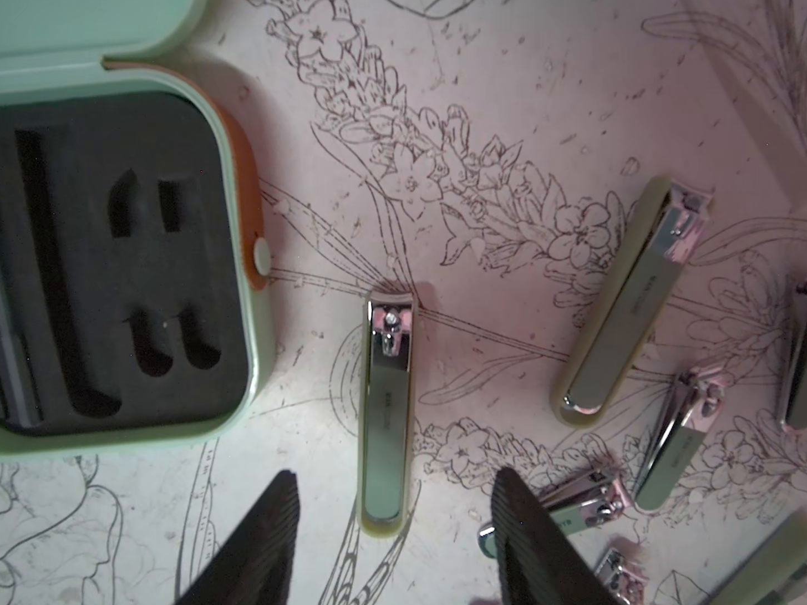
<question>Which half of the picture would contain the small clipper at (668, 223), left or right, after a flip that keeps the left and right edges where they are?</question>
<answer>Right.</answer>
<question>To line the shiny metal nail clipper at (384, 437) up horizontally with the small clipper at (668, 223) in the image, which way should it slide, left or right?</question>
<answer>Right.</answer>
